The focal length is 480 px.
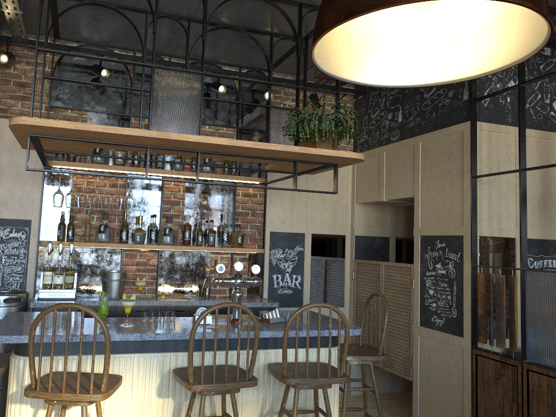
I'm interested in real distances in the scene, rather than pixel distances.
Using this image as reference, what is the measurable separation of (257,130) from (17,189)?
235 centimetres

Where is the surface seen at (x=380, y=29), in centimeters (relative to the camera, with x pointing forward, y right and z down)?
(98, 20, -36)

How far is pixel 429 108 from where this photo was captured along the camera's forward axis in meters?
4.31

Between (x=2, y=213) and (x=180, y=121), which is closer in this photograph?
(x=180, y=121)

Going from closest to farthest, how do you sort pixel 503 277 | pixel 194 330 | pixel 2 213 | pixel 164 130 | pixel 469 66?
pixel 469 66
pixel 194 330
pixel 164 130
pixel 503 277
pixel 2 213

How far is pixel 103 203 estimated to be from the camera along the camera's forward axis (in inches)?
117

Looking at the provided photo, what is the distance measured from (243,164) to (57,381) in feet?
9.44

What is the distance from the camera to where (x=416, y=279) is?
170 inches

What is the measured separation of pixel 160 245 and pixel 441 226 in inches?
95.1

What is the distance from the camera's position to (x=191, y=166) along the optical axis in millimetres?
4606

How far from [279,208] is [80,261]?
2.01 metres

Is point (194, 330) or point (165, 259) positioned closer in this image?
point (194, 330)

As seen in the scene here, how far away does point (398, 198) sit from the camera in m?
4.61

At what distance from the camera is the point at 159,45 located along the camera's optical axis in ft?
14.4

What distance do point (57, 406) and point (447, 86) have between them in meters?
3.70

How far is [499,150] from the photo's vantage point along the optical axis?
395 centimetres

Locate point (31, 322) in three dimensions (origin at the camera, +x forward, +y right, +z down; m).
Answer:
(2.89, -1.52, 0.71)

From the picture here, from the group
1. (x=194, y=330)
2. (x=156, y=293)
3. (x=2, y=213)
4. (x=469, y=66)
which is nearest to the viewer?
(x=469, y=66)

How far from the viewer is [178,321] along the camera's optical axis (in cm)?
323

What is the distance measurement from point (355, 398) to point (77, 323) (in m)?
3.17

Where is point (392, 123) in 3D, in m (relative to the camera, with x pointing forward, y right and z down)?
(4.78, 1.10, -0.82)

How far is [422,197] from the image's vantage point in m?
4.31

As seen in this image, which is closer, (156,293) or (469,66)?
(469,66)
